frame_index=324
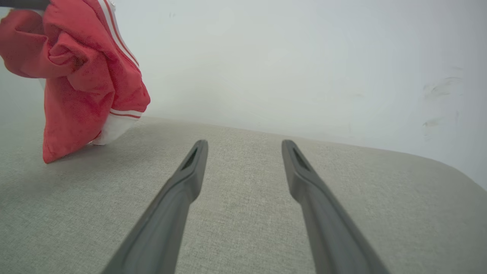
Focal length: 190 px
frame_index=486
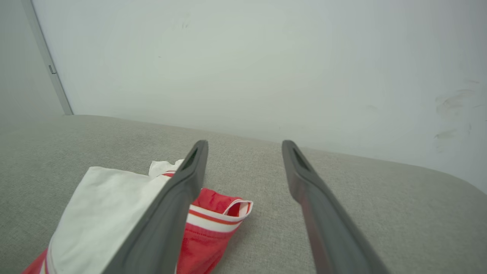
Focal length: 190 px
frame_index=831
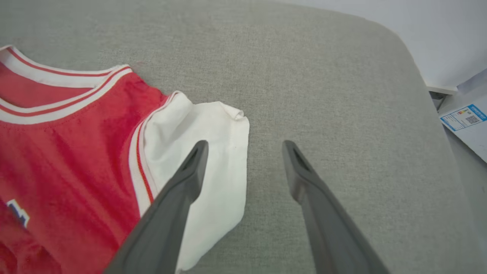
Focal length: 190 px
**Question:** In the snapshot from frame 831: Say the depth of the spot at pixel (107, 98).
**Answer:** The depth is 174 millimetres.

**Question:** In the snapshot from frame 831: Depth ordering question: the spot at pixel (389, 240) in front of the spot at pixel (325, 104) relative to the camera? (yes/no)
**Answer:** yes

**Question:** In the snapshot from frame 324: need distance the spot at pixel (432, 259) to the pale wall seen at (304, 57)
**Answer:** About 454 millimetres apart.

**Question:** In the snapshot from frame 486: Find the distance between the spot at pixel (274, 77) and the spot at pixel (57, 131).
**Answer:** roughly 567 millimetres

